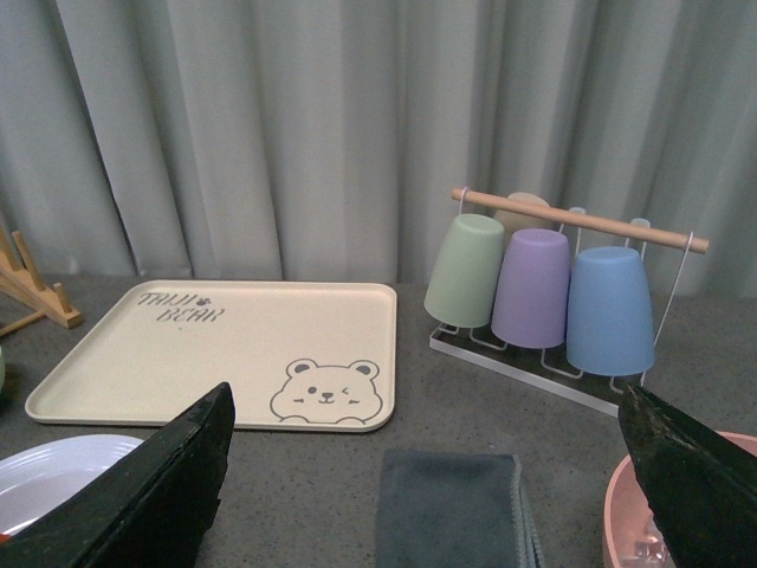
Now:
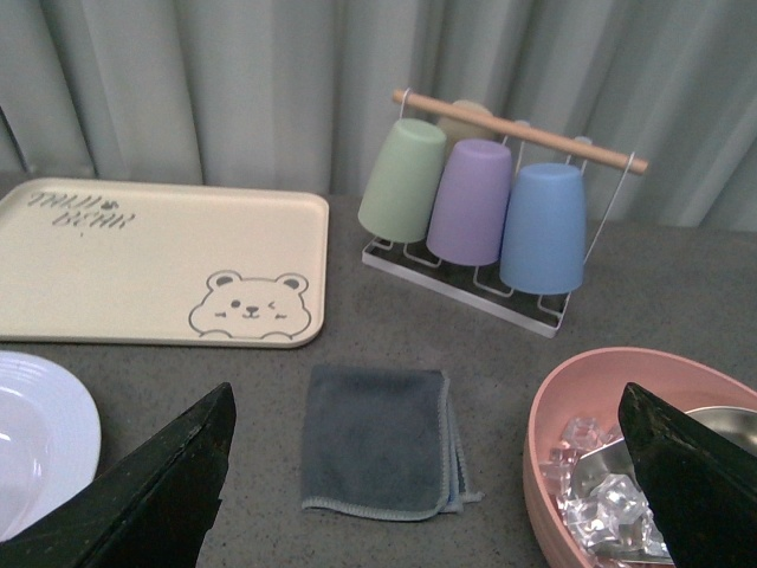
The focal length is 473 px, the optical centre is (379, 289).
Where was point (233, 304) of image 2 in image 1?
[310, 390]
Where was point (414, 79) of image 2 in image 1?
[471, 175]
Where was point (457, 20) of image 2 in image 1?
[508, 121]
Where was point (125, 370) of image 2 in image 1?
hidden
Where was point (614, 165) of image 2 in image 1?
[674, 245]
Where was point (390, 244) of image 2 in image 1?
[456, 329]
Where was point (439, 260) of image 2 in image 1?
[505, 344]
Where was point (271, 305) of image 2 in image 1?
[345, 391]
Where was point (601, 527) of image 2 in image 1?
out of view
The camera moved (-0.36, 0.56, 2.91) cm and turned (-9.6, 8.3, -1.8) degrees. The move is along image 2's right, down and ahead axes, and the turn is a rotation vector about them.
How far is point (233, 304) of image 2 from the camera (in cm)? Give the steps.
In image 1: (310, 390)
Lens distortion: small
Corrected for the turn = (310, 390) rotated by (9.6, -8.3, 1.8) degrees = (238, 308)
Shift in x = 238 - 233 = 5 px, too small to triangulate
Estimated depth ≈ 47.3 cm
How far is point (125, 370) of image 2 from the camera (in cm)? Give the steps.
In image 1: hidden, so can't triangulate
Estimated depth ≈ 40.1 cm
